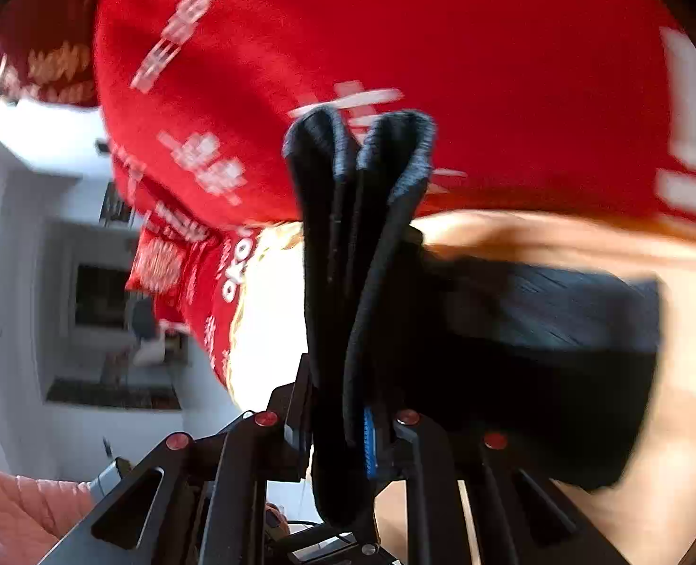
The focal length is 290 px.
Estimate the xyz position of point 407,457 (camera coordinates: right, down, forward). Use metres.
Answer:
(0.017, 0.048, 0.068)

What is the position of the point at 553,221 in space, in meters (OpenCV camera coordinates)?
(0.185, -0.054, 0.208)

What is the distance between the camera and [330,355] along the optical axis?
9.1 centimetres

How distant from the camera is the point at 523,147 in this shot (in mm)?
169

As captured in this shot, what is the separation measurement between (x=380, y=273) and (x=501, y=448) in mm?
62

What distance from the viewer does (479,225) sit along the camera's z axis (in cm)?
26.9

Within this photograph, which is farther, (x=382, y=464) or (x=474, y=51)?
(x=474, y=51)

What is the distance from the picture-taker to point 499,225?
252 millimetres

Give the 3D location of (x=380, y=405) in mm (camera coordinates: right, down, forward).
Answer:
(10, 38, 84)

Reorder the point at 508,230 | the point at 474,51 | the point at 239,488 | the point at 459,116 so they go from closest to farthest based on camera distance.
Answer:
the point at 239,488
the point at 474,51
the point at 459,116
the point at 508,230

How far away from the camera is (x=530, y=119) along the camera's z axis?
0.468 feet

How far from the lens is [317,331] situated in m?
0.09

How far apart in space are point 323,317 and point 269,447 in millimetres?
42

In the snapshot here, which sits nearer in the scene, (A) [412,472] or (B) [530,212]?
(A) [412,472]

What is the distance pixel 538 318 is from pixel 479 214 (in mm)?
123

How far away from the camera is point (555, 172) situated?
0.17 m

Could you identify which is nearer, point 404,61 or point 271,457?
point 271,457

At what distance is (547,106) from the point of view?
12.5 centimetres

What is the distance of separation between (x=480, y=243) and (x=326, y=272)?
0.23 metres

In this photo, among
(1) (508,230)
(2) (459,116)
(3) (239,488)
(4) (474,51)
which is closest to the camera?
(3) (239,488)

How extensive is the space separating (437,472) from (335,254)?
67 mm

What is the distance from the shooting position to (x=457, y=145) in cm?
20.1

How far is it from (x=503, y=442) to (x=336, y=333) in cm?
6.2
